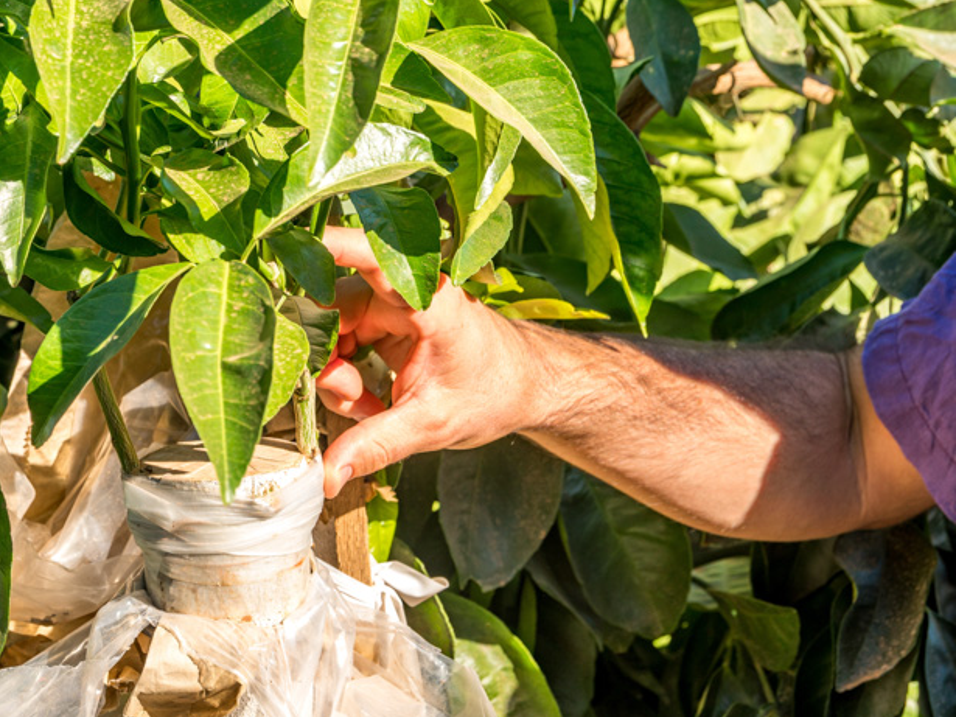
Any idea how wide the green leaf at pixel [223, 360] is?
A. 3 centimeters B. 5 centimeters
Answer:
B
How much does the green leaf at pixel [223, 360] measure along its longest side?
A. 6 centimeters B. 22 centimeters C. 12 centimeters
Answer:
C
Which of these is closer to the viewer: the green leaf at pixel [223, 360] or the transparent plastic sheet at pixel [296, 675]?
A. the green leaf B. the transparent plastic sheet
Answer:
A
